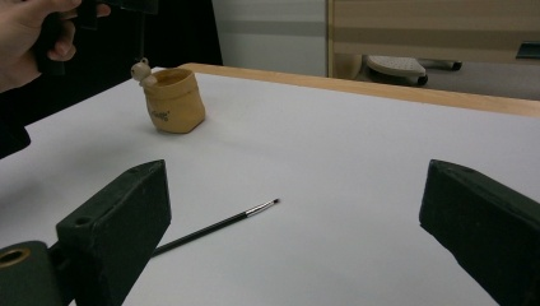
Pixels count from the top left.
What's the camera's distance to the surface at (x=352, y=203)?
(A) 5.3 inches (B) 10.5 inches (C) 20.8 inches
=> (B) 10.5 inches
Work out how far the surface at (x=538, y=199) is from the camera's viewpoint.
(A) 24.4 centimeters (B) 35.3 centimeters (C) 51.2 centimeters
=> (A) 24.4 centimeters
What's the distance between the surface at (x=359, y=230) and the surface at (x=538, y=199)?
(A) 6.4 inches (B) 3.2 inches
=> (A) 6.4 inches
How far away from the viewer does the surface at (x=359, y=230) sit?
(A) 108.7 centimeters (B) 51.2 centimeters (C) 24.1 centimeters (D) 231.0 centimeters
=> (C) 24.1 centimeters
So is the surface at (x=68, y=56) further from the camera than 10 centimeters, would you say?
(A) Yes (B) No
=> (A) Yes
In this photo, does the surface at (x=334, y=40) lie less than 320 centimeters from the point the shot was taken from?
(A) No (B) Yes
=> (B) Yes
